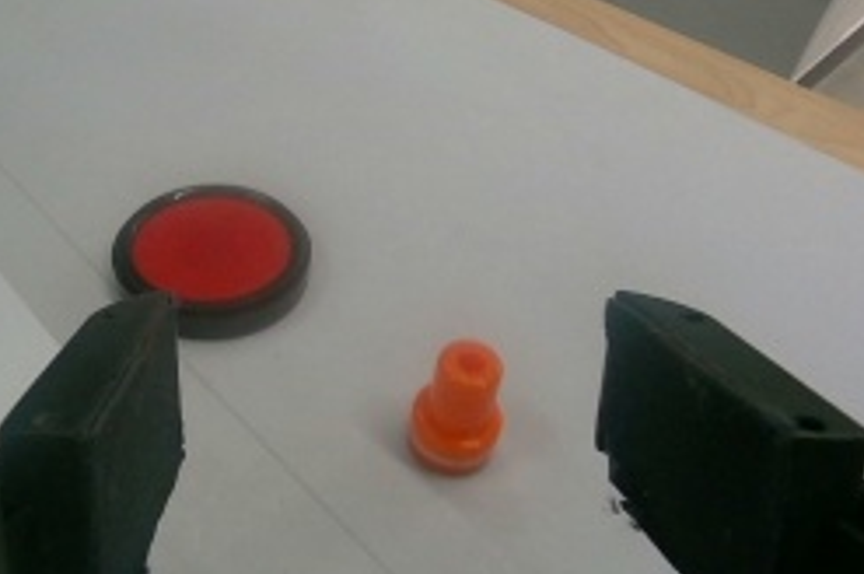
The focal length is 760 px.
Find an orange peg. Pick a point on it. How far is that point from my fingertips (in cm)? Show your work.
Where the fingertips would meet: at (384, 348), depth ≈ 11.2 cm
Orange peg: at (456, 404), depth ≈ 20.5 cm
Ahead = object depth − fingertip depth = 20.5 − 11.2 = 9.3 cm
Right of the fingertips ≈ 2.7 cm
Down from the fingertips ≈ 2.1 cm
Total distance = √(ahead² + right² + down²) = √(9.3² + 2.7² + 2.1²) = 9.9 cm
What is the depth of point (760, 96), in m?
0.43
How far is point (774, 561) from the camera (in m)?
0.07
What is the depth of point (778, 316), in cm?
27.6
